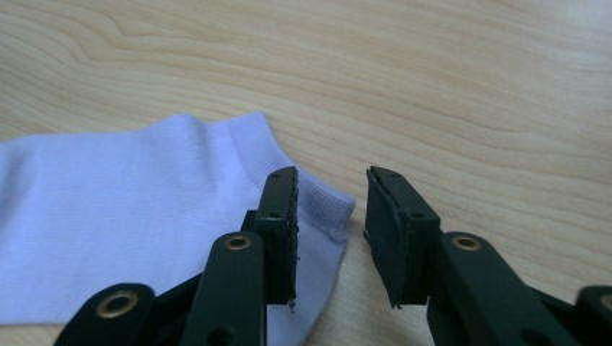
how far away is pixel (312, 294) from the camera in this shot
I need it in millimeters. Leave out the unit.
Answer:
88
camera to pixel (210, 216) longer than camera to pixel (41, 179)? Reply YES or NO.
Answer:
NO
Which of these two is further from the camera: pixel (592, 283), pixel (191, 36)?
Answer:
pixel (191, 36)
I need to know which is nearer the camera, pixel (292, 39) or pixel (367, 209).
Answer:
pixel (367, 209)
